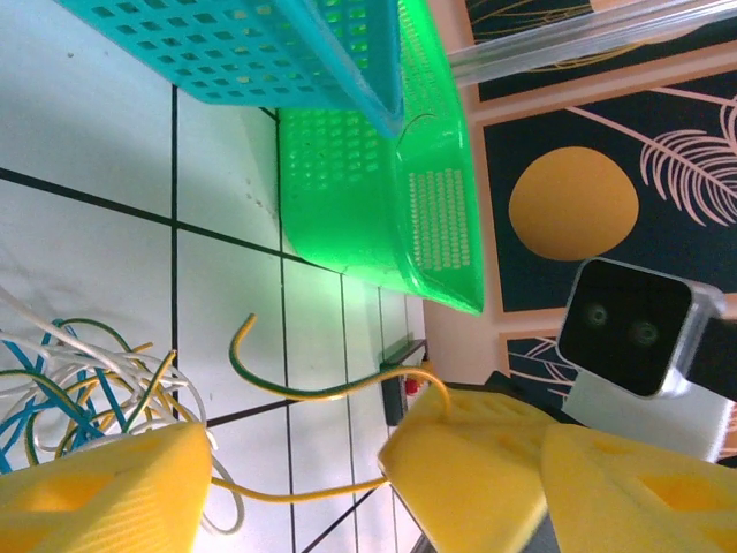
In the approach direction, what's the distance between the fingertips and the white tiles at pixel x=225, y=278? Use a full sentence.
The approach-axis offset between the TCP and the white tiles at pixel x=225, y=278 is 16.1 cm.
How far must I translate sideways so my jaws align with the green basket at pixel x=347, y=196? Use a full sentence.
The lateral shift required before the jaws line up with the green basket at pixel x=347, y=196 is 1.4 cm left.
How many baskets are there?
Two
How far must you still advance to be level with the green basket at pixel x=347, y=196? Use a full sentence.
The along-axis distance from the fingertips to the green basket at pixel x=347, y=196 works out to 20.2 cm.
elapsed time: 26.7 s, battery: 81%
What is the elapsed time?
26.7 s
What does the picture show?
Yellow gripper fingers hold a green and yellow wire above a white tiled surface, with a pile of loose wires, two baskets and another robot gripper nearby.
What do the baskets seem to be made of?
Plastic
